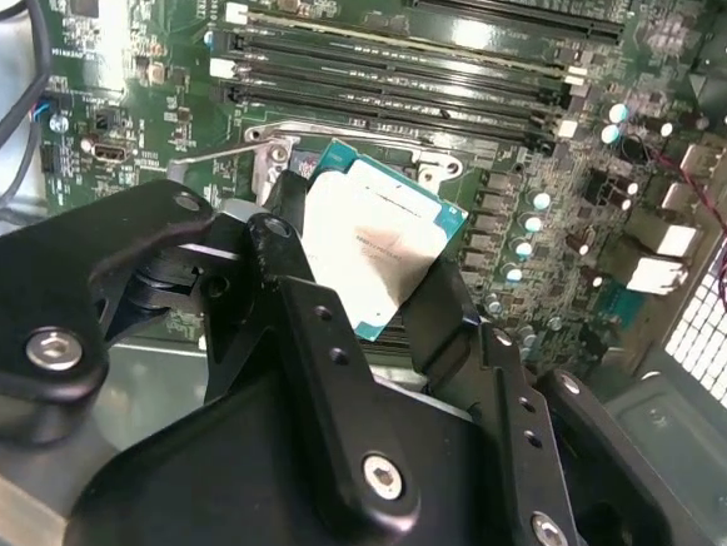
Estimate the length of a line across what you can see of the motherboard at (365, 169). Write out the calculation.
Real span ~ 30.8 cm
Edges: (44, 169), (713, 169)
Span in pixels = 713 - 44 = 669 px
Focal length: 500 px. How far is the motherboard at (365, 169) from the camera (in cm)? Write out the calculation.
Distance = focal length * real span / span in pixels = 500 * 30.8 / 669 = 23.0 cm
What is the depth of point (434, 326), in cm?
14.0
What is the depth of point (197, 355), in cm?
27.3
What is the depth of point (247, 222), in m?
0.120
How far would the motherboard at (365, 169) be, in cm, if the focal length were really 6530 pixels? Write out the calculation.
Distance = focal length * real span / span in pixels = 6530 * 30.8 / 669 = 300.6 cm
